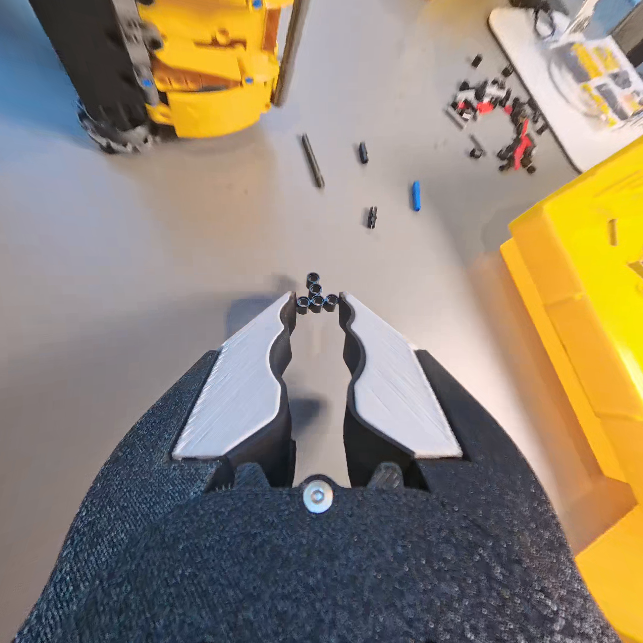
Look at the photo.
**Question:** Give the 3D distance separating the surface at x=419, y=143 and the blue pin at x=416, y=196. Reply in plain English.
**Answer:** Measured point to point, the surface at x=419, y=143 and the blue pin at x=416, y=196 are 6.0 centimetres apart.

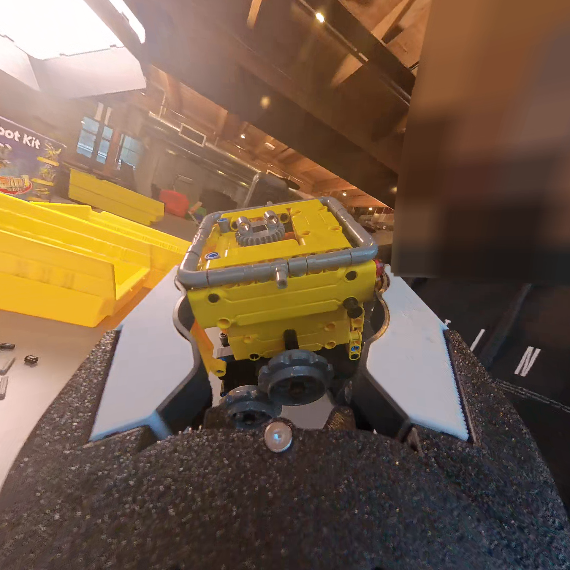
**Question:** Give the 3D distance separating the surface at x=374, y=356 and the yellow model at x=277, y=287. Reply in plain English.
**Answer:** Measured point to point, the surface at x=374, y=356 and the yellow model at x=277, y=287 are 5.2 centimetres apart.

